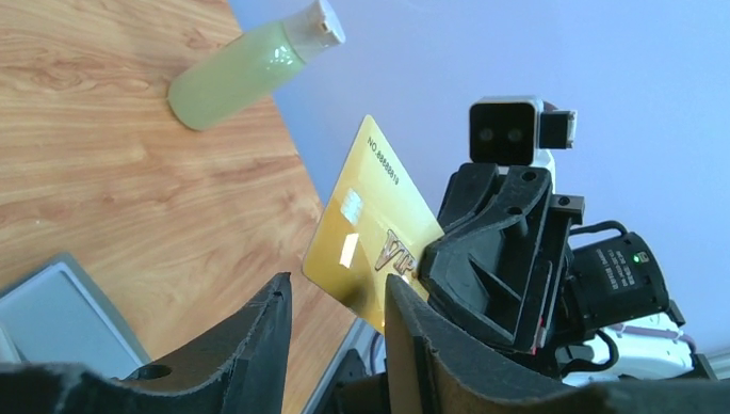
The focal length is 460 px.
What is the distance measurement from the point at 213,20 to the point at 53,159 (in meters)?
0.400

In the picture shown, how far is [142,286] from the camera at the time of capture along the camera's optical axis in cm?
33.7

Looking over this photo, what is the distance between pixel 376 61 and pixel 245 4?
9.44 inches

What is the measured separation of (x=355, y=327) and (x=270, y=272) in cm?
19.6

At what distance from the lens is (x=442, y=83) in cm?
71.6

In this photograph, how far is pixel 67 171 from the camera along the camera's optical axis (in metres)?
0.316

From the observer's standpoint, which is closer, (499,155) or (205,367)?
(205,367)

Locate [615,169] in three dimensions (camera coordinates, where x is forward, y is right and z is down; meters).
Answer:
(0.700, 0.369, -0.055)

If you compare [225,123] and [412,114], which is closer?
[225,123]

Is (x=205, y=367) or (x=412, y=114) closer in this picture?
(x=205, y=367)

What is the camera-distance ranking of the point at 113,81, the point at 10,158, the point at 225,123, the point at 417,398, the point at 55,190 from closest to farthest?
the point at 417,398 → the point at 10,158 → the point at 55,190 → the point at 113,81 → the point at 225,123

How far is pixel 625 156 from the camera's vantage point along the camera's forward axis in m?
0.695

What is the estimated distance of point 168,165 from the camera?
0.422 meters

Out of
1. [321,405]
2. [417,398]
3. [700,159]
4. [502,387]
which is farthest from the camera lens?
[700,159]

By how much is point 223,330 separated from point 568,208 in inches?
8.71

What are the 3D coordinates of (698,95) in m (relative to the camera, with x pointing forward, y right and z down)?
(0.662, 0.459, -0.153)

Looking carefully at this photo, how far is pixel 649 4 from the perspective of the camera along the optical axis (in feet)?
2.119

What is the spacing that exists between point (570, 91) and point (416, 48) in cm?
23.4

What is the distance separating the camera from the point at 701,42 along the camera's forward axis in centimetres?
64.7

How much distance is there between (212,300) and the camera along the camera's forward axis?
40.2 centimetres

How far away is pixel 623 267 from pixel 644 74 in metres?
0.482

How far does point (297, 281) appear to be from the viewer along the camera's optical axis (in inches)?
22.21

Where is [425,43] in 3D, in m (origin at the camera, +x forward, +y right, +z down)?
(0.712, 0.090, -0.246)
